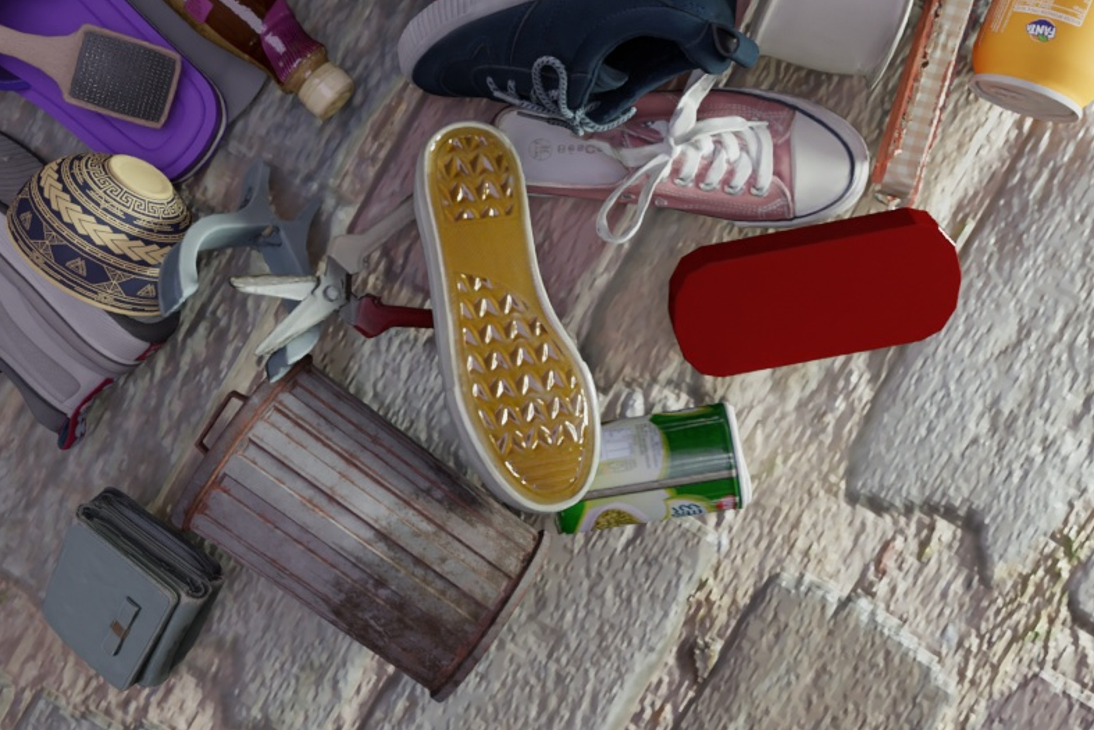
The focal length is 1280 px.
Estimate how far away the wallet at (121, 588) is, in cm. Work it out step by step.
Edge pixels: (61, 545), (189, 640)
Actual size across the view ~ 9.9 cm
Size in pixels = sqrt((189 - 61)**2 + (640 - 545)**2) = 159 px
Depth = focal length * actual size / size in pixels = 1280 * 9.9 / 159 = 79.7 cm
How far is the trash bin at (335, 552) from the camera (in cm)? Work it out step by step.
Edge pixels: (208, 420), (503, 617)
Actual size across the view ~ 21.6 cm
Size in pixels = sqrt((503 - 208)**2 + (617 - 420)**2) = 355 px
Depth = focal length * actual size / size in pixels = 1280 * 21.6 / 355 = 77.9 cm
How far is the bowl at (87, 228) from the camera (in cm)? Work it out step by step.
Edge pixels: (17, 194), (182, 239)
Actual size across the view ~ 10.2 cm
Size in pixels = sqrt((182 - 17)**2 + (239 - 194)**2) = 171 px
Depth = focal length * actual size / size in pixels = 1280 * 10.2 / 171 = 76.4 cm
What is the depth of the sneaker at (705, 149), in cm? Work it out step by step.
Edge pixels: (523, 173), (863, 140)
Actual size across the view ~ 20.8 cm
Size in pixels = sqrt((863 - 523)**2 + (173 - 140)**2) = 342 px
Depth = focal length * actual size / size in pixels = 1280 * 20.8 / 342 = 77.8 cm
